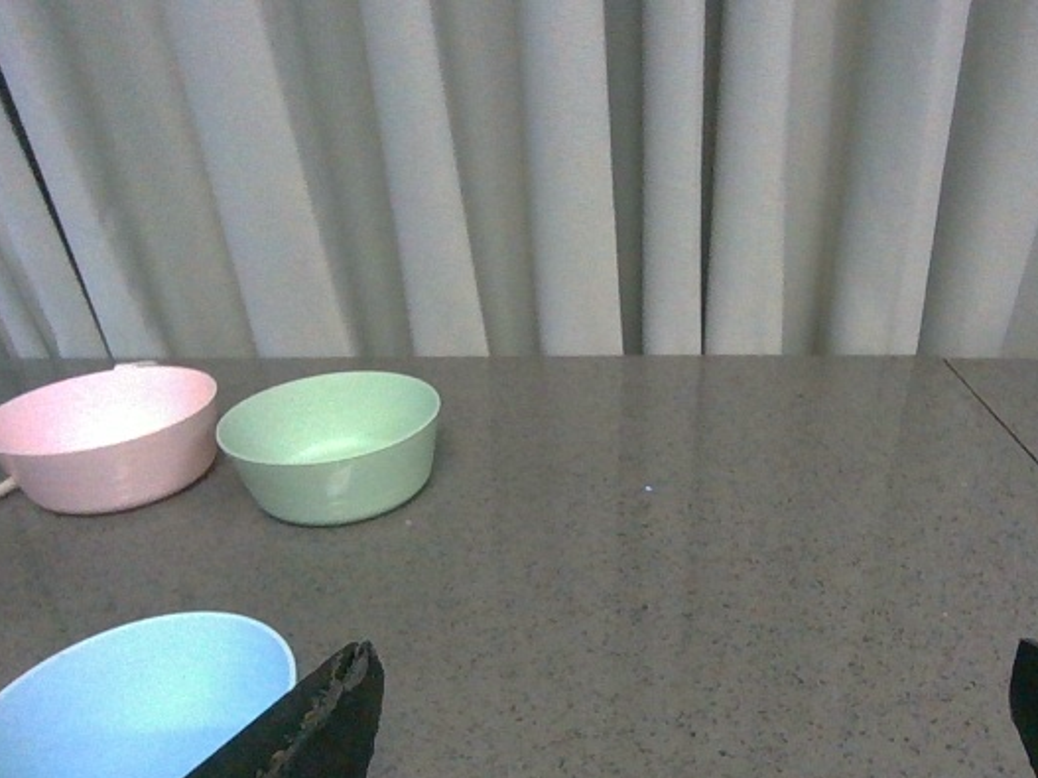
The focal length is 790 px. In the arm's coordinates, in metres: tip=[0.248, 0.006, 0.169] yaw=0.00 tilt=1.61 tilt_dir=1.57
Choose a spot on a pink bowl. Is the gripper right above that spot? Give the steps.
Pink bowl: at (83, 461)
Going straight down, the gripper lands: below the picture
Error right in the picture ≈ -0.287 m
Error up in the picture ≈ 0.280 m
Picture right, in the arm's axes = (cos(yaw), sin(yaw)) = (cos(0.00), sin(0.00)) = (1.000, 0.000)
Picture up, in the arm's axes = (-sin(yaw), cos(yaw)) = (0.000, 1.000)
Move = error right × picture right + error up × picture up = -0.287 × (1.000, 0.000) + 0.280 × (0.000, 1.000) = (-0.287, 0.280) m
Goal = tip + move = (0.248, 0.006) + (-0.287, 0.280) = (-0.039, 0.286) m
Length of the move = √((-0.287)² + 0.280²) = 0.401 m
Lined up (within 0.02 m)? 0.401 ≥ 0.02, so no
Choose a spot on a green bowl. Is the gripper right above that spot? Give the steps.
Green bowl: at (355, 473)
Going straight down, the gripper lands: below the picture
Error right in the picture ≈ -0.143 m
Error up in the picture ≈ 0.272 m
Picture right, in the arm's axes = (cos(yaw), sin(yaw)) = (cos(0.00), sin(0.00)) = (1.000, 0.000)
Picture up, in the arm's axes = (-sin(yaw), cos(yaw)) = (0.000, 1.000)
Move = error right × picture right + error up × picture up = -0.143 × (1.000, 0.000) + 0.272 × (0.000, 1.000) = (-0.143, 0.272) m
Goal = tip + move = (0.248, 0.006) + (-0.143, 0.272) = (0.105, 0.278) m
Length of the move = √((-0.143)² + 0.272²) = 0.307 m
Lined up (within 0.02 m)? 0.307 ≥ 0.02, so no
